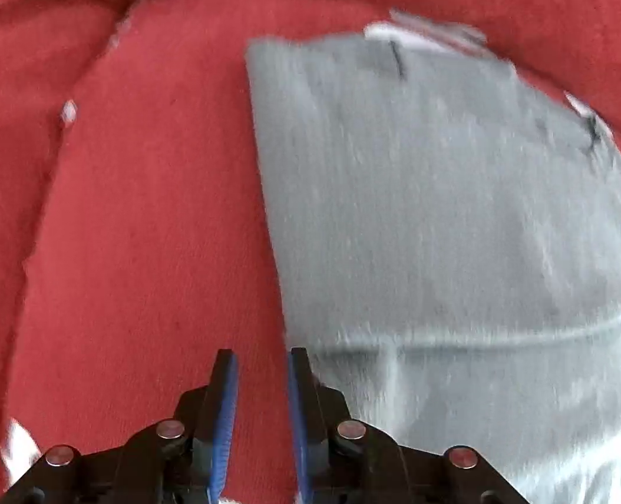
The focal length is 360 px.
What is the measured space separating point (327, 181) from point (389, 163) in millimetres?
33

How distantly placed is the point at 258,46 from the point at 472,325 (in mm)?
169

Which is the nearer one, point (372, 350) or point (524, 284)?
point (372, 350)

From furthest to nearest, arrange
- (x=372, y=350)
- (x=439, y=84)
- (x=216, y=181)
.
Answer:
(x=439, y=84) → (x=216, y=181) → (x=372, y=350)

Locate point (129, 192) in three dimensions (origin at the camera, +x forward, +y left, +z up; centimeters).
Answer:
(15.7, 8.5, 2.9)

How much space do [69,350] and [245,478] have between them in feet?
0.321

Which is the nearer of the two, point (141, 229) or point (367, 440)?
point (367, 440)

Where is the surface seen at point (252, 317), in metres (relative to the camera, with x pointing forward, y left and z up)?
(0.148, 0.024, -0.027)

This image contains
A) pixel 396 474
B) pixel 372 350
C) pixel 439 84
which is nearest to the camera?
pixel 396 474

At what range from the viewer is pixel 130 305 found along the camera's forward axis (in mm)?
142

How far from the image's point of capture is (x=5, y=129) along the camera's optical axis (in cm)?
14.6

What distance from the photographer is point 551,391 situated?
15.9cm

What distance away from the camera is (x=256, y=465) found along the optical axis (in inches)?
5.17

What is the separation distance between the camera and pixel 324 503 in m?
0.068

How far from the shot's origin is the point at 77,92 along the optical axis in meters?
0.176

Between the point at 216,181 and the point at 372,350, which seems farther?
the point at 216,181

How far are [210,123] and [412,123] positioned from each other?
102 mm

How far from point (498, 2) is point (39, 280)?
32.6 cm

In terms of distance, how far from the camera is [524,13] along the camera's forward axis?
0.591 feet

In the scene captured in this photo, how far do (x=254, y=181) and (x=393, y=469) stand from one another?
133 millimetres

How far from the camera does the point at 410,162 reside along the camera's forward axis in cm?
16.4

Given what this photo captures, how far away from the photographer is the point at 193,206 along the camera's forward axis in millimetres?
157

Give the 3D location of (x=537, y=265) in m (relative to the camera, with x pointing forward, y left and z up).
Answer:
(0.173, -0.126, -0.006)
